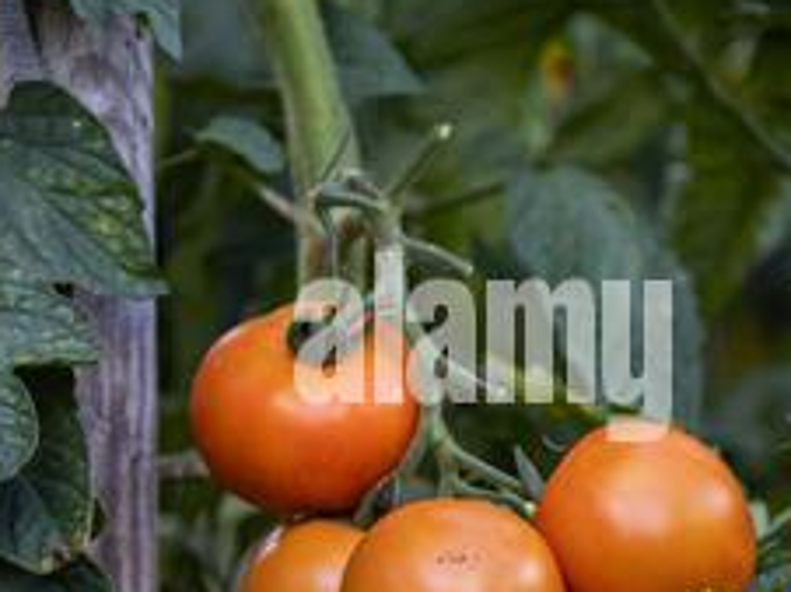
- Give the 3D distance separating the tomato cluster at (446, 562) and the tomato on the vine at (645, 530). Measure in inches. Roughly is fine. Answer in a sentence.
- The direct distance between the tomato cluster at (446, 562) and the tomato on the vine at (645, 530) works out to 2 inches.
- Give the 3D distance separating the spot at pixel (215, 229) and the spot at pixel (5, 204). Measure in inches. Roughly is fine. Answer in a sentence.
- The direct distance between the spot at pixel (215, 229) and the spot at pixel (5, 204) works out to 16 inches.
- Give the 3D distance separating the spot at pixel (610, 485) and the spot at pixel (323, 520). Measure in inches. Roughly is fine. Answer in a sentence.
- The direct distance between the spot at pixel (610, 485) and the spot at pixel (323, 520) works out to 4 inches.
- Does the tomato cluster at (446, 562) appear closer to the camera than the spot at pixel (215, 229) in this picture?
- yes
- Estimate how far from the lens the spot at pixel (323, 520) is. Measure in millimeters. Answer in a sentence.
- From the lens, the spot at pixel (323, 520) is about 1019 millimeters away.
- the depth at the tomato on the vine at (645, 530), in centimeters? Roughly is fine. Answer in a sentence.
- The estimated depth of the tomato on the vine at (645, 530) from the camera is 97 centimeters.
